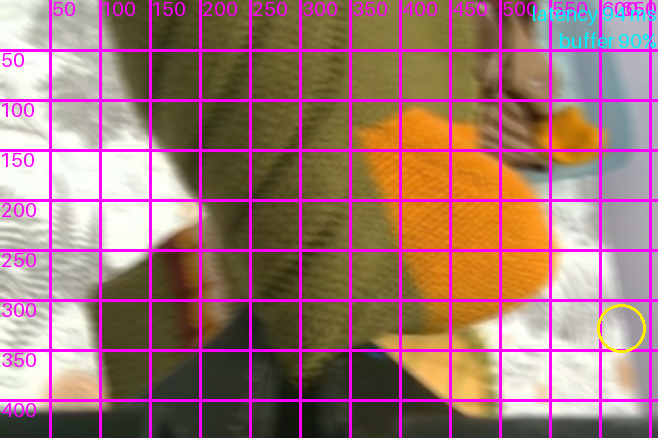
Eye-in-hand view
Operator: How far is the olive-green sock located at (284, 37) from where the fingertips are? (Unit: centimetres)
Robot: 6.9
